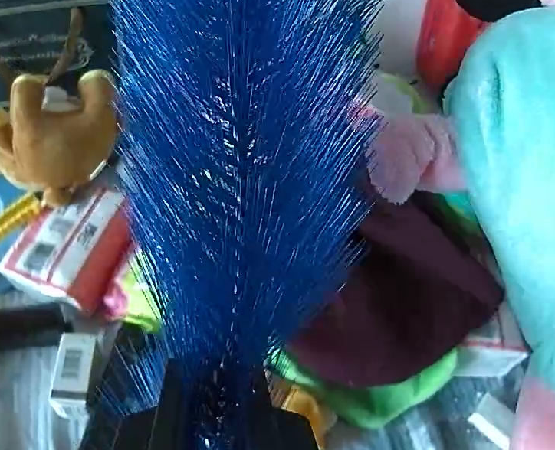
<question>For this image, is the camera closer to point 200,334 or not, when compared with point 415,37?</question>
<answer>Yes.</answer>
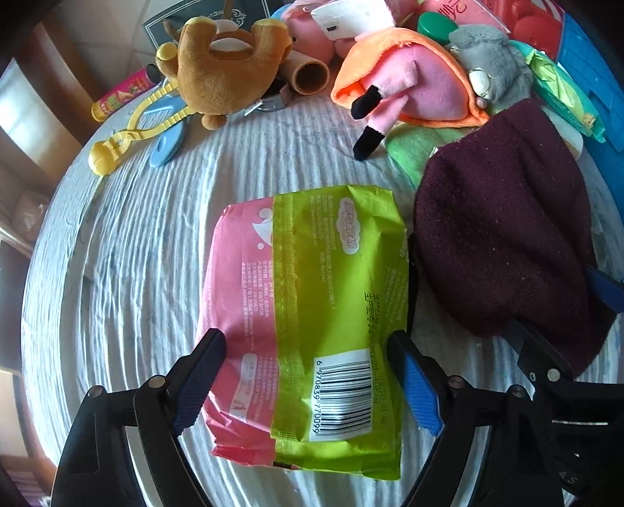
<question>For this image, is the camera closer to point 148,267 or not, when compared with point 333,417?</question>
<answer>No.</answer>
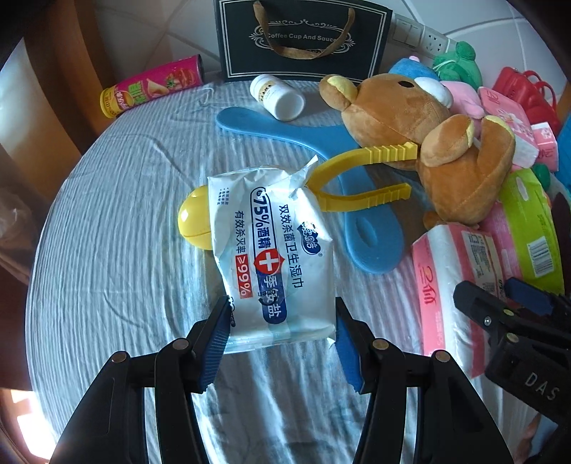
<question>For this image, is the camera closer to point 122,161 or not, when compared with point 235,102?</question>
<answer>Yes.</answer>
